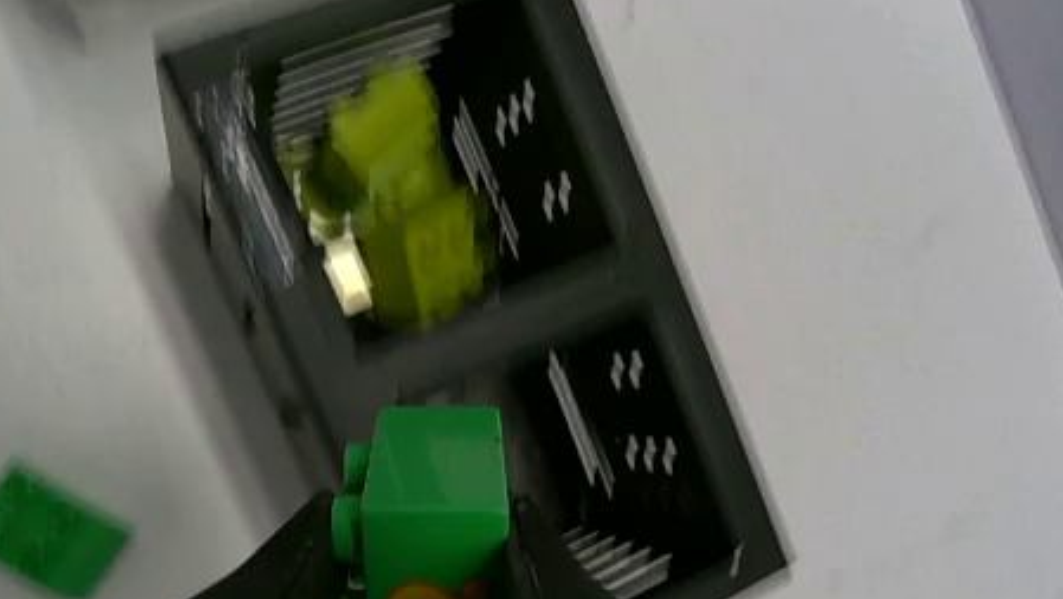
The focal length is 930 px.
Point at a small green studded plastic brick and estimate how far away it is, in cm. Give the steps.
Pixel: (29, 526)
Opposite edges: (24, 573), (69, 496)
Apparent span = √((69 - 24)² + (573 - 496)²) = 89 px
Physical span ≈ 3.1 cm
Depth = focal length × physical span / apparent span = 930 × 3.1 / 89 = 32.4 cm
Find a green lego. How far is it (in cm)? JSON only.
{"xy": [424, 505], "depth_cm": 12.0}
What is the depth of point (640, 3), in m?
0.382
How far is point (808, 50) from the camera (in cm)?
40.4
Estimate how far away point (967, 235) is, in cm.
42.7
